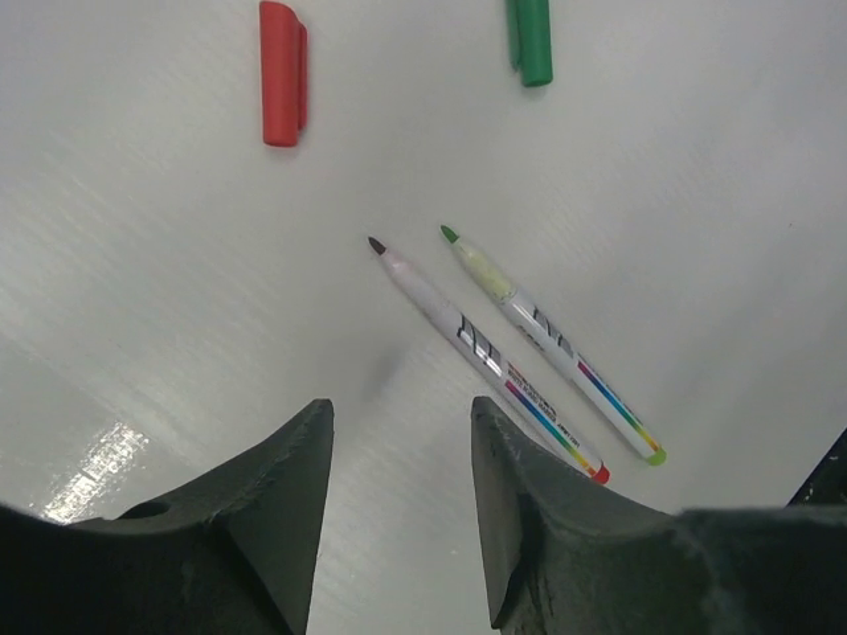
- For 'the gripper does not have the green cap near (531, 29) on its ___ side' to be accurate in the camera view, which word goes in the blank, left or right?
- left
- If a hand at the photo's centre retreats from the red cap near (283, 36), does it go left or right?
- right
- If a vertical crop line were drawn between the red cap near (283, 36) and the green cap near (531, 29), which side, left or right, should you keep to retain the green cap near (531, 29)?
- right
